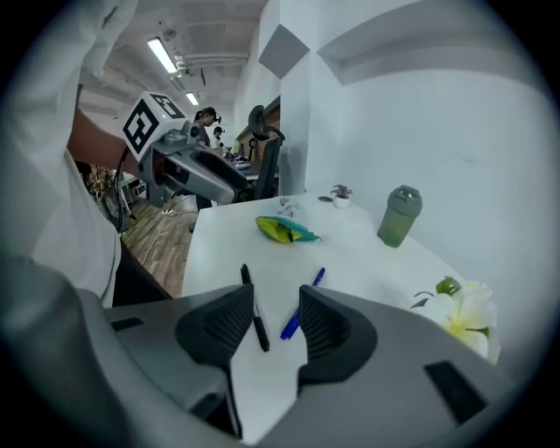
From where this photo was taken, how far away is the blue pen?

0.146 meters

How far off is point [378, 129] from point [192, 291]?

0.779 meters

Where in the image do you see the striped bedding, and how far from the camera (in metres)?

no striped bedding in this image

